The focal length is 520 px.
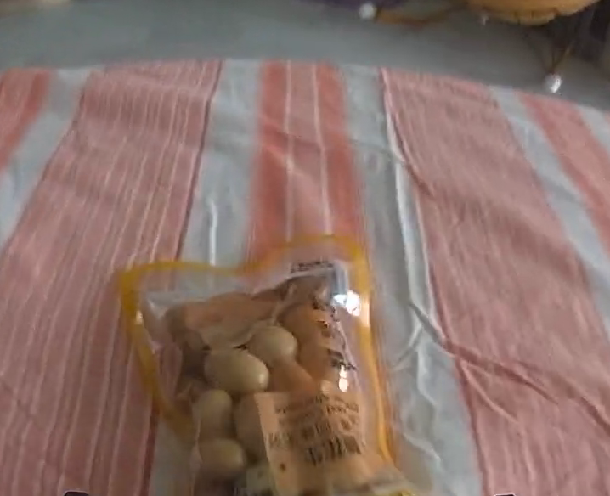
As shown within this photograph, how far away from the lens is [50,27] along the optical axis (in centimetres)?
181.7

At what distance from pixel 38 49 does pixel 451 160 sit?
187.1 centimetres

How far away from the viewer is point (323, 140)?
284 mm

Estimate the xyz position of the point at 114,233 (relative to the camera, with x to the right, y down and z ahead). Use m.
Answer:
(-0.083, -0.009, 0.220)

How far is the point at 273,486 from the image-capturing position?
12.6 cm

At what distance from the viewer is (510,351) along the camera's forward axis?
0.193 metres

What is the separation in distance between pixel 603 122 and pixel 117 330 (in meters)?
0.388

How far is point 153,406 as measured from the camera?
0.536 ft

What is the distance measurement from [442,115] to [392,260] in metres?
0.146

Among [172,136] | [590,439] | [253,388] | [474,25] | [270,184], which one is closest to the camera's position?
[253,388]

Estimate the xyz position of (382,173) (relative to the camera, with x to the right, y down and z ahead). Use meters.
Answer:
(0.040, -0.039, 0.266)

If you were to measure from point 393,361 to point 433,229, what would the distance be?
7.9 centimetres

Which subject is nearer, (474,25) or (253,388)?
(253,388)

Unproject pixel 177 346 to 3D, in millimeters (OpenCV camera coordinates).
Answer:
(-41, 31, 164)

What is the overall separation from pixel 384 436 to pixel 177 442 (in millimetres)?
68

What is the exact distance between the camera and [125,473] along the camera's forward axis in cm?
14.5

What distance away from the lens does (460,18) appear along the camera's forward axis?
2.054m

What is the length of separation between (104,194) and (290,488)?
0.172 meters

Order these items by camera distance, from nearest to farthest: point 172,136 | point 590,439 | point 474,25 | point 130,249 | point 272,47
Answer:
point 590,439, point 130,249, point 172,136, point 272,47, point 474,25

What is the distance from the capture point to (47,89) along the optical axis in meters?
0.316

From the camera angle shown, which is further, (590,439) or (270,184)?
(270,184)

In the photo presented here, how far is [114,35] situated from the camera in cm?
173.0

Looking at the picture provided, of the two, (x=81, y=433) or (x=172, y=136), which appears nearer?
(x=81, y=433)
